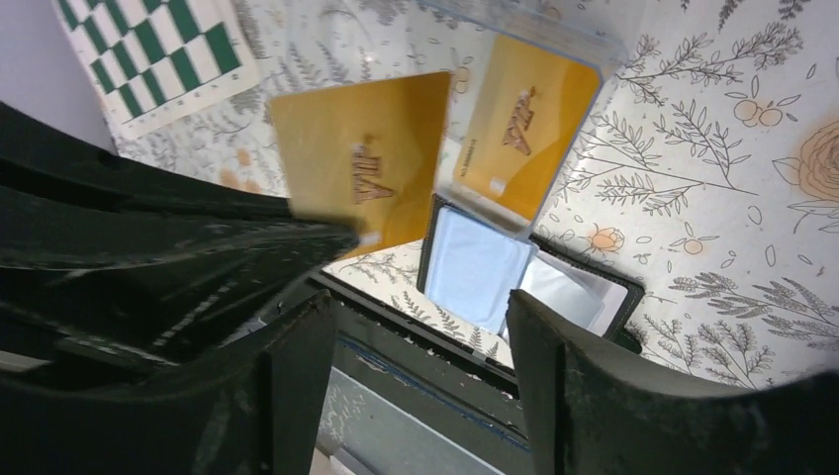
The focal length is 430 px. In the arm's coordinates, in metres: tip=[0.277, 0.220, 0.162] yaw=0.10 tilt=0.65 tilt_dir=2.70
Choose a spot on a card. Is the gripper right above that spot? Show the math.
Card: at (359, 131)
Where the gripper would land: (534, 186)
Offset right in the image ≈ -0.024 m
Offset up in the image ≈ 0.054 m
Image right, in the arm's axes = (cos(yaw), sin(yaw)) = (cos(0.10), sin(0.10)) = (0.995, 0.100)
Image up, in the arm's axes = (-sin(yaw), cos(yaw)) = (-0.100, 0.995)
Move = offset right × image right + offset up × image up = -0.024 × (0.995, 0.100) + 0.054 × (-0.100, 0.995) = (-0.029, 0.051) m
Goal = tip + move = (0.277, 0.220) + (-0.029, 0.051) = (0.248, 0.271) m
Length of the move = √((-0.029)² + 0.051²) = 0.059 m
Lined up (within 0.02 m)? 0.059 ≥ 0.02, so no
